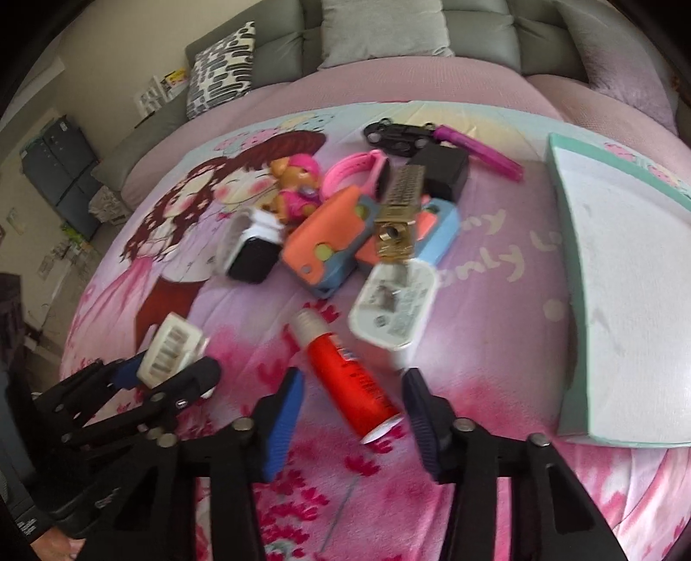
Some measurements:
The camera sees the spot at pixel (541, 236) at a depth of 13.9 centimeters.
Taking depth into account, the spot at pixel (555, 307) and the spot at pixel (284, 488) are 17.3 centimeters apart.
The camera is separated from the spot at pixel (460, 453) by 6.8 centimeters.
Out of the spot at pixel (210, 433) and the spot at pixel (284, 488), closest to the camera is the spot at pixel (284, 488).
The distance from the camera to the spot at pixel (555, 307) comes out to 11.7 centimeters.
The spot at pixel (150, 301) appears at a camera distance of 20.3 centimeters.
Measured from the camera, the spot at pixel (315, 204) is 18.4 centimeters away.
